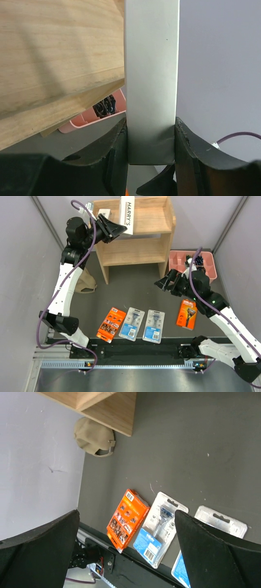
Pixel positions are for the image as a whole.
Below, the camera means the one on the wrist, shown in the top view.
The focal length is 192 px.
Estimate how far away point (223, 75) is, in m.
0.752
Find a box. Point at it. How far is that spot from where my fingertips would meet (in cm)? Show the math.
Where the fingertips would meet: at (151, 120), depth ≈ 14.9 cm
Box: at (152, 61), depth ≈ 11.5 cm
Ahead = object depth - fingertip depth = 11.5 - 14.9 = -3.4 cm
Right of the fingertips ≈ 0.0 cm
Down from the fingertips ≈ -4.0 cm
Distance = sqrt(ahead^2 + right^2 + down^2) = sqrt((-3.4)^2 + 0.0^2 + (-4.0)^2) = 5.2 cm
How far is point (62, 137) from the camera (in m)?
0.618
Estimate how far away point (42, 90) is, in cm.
16.1
